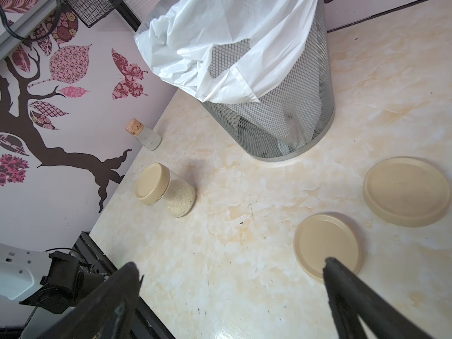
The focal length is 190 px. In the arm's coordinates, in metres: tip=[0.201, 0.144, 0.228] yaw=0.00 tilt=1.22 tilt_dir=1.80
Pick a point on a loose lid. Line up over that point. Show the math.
Loose lid: pixel (326, 246)
Spot straight below the gripper: (324, 310)
Error right in the picture ≈ 0.024 m
Error up in the picture ≈ 0.065 m
Picture right, in the arm's axes = (cos(yaw), sin(yaw)) = (cos(0.00), sin(0.00)) = (1.000, 0.000)
Picture up, in the arm's axes = (-sin(yaw), cos(yaw)) = (0.000, 1.000)
Move = error right × picture right + error up × picture up = 0.024 × (1.000, 0.000) + 0.065 × (0.000, 1.000) = (0.024, 0.065) m
Target = tip + move = (0.201, 0.144) + (0.024, 0.065) = (0.225, 0.209) m
Distance to move = √(0.024² + 0.065²) = 0.069 m
Lined up to begin with (within 0.02 m)? 0.069 ≥ 0.02, so no
